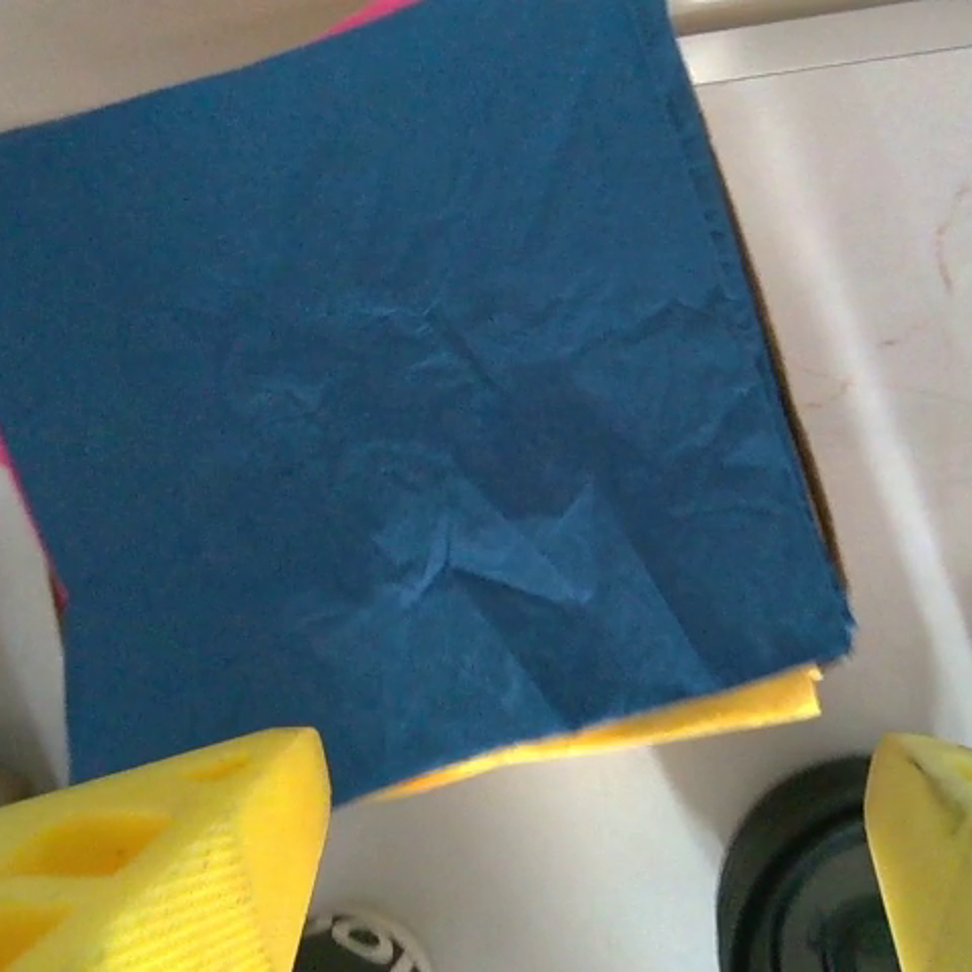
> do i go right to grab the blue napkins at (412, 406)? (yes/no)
No
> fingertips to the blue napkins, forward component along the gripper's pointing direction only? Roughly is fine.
12 centimeters
